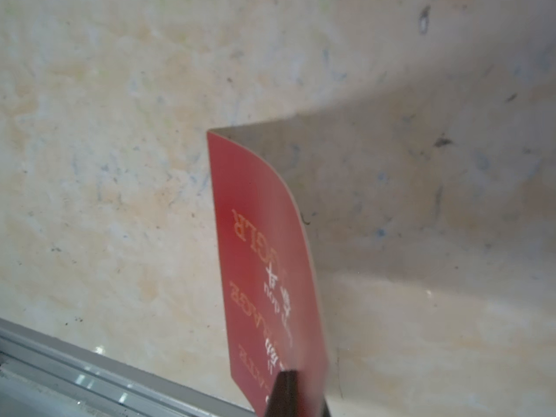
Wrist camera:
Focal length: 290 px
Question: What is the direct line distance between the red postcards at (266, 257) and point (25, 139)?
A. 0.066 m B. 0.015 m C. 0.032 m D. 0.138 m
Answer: D

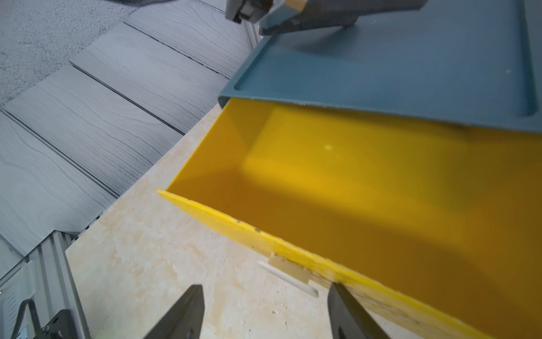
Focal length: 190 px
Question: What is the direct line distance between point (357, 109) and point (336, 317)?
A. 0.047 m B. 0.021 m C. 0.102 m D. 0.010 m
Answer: C

